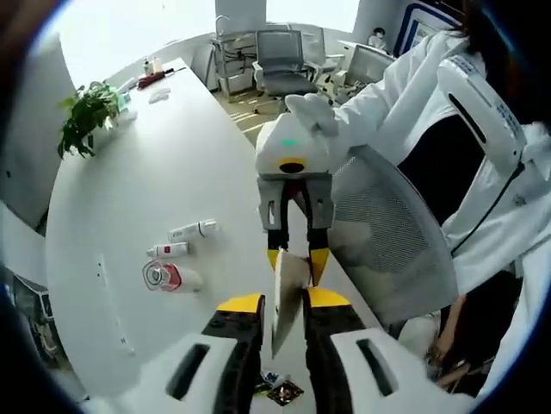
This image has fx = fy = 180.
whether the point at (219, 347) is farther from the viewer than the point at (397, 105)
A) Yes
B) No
B
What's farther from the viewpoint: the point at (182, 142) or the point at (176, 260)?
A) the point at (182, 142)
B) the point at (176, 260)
A
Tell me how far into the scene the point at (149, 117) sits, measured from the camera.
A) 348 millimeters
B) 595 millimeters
B
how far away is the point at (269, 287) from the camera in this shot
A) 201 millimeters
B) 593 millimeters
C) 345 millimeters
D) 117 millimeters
C
